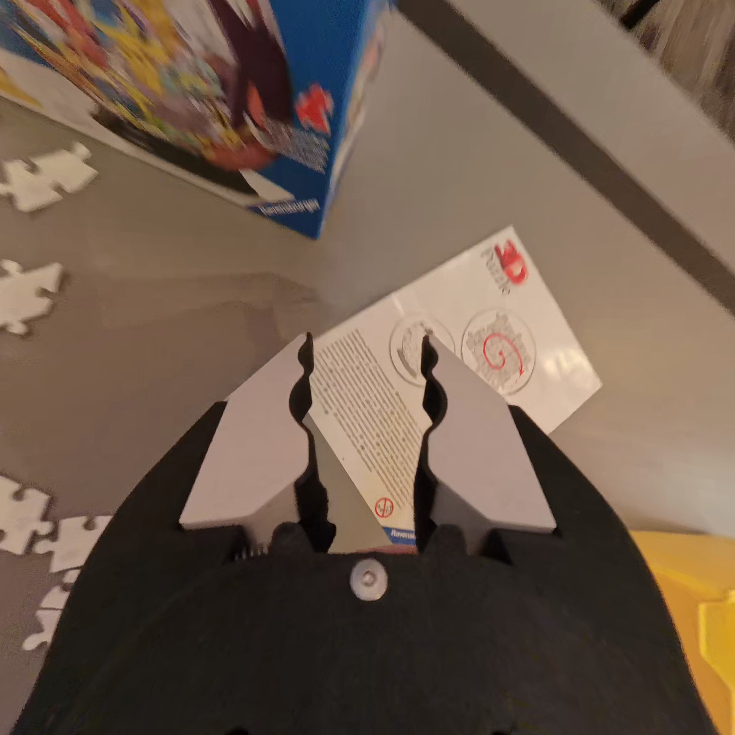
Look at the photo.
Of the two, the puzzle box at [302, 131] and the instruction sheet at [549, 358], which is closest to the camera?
Looks like the puzzle box.
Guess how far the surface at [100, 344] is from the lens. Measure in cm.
I'd say 16.2 centimetres.
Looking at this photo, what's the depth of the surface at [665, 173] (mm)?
305 millimetres from the camera.
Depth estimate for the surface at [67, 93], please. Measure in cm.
I'd estimate 14.4 centimetres.
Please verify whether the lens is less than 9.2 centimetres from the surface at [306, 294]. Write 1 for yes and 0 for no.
0
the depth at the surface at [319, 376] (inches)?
Approximately 7.5 inches.
